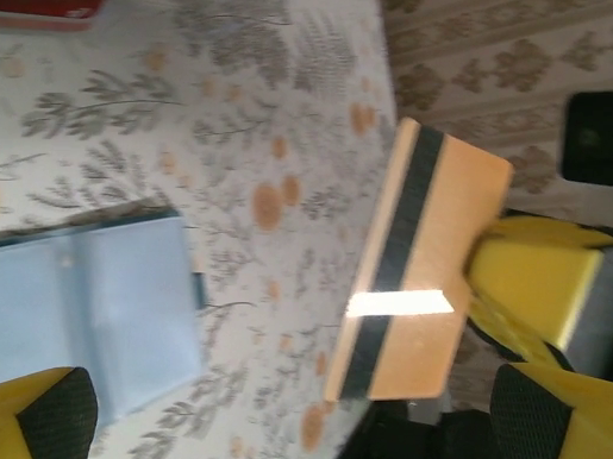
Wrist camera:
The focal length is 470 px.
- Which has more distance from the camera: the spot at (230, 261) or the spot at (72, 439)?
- That's the spot at (230, 261).
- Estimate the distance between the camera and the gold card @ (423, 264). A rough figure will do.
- The depth is 15 cm.
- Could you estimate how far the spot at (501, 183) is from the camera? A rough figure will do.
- I'd estimate 16 cm.
